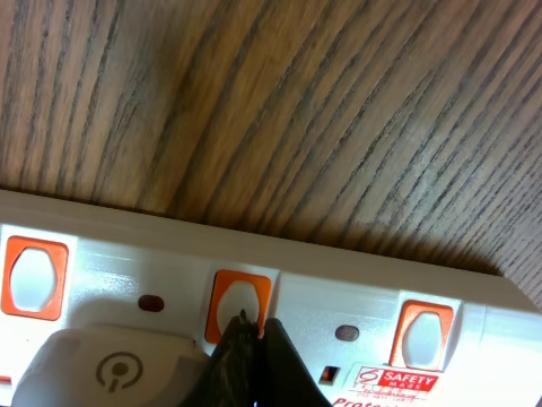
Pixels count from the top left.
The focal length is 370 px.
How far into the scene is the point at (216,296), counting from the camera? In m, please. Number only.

0.099

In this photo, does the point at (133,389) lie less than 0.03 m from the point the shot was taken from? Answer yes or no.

No

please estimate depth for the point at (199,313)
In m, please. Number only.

0.099

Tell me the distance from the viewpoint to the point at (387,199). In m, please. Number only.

0.112

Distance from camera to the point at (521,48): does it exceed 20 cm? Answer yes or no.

No

